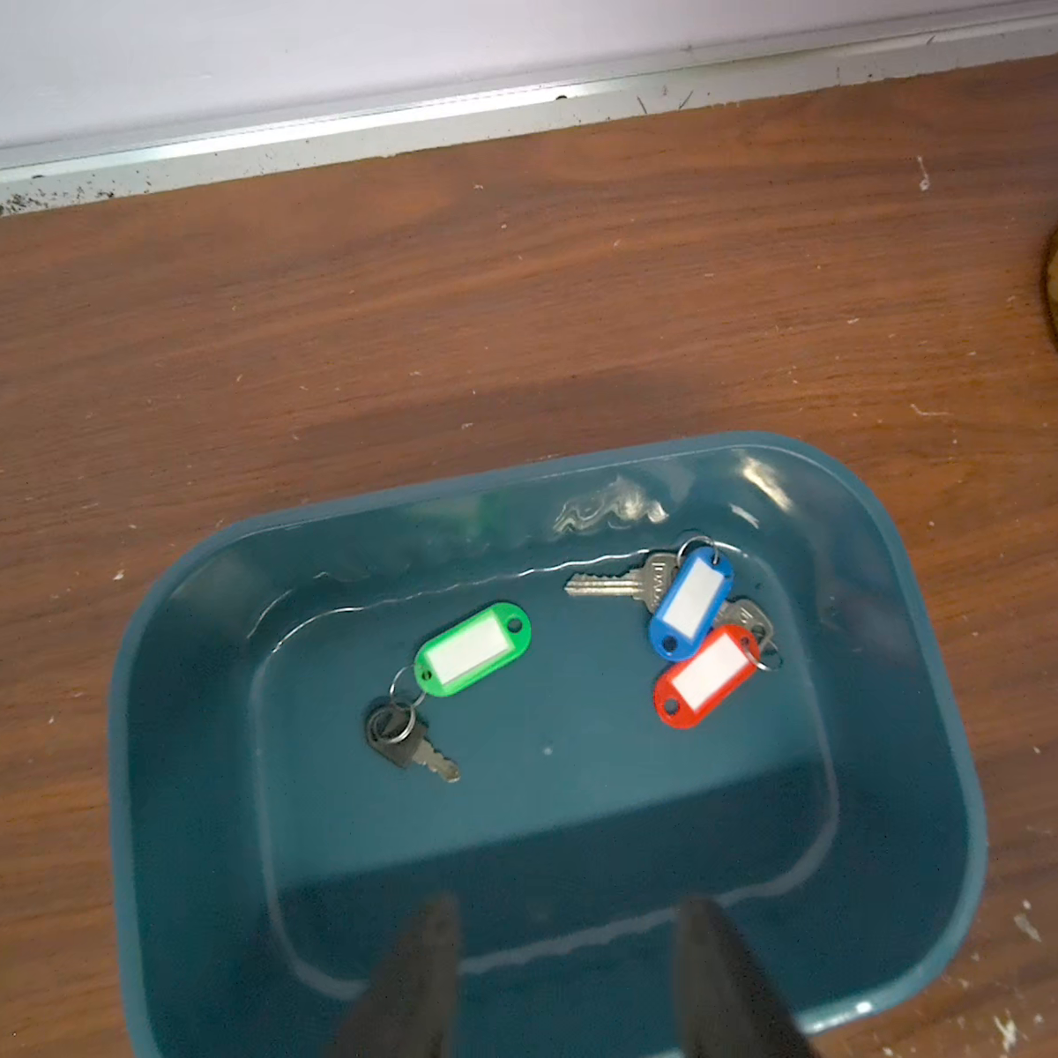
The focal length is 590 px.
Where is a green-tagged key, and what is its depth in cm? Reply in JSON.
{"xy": [475, 650], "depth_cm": 22.9}
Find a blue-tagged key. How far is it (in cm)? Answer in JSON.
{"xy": [690, 604], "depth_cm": 24.0}
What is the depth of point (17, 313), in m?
0.264
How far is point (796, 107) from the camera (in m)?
0.319
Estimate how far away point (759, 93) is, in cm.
31.9
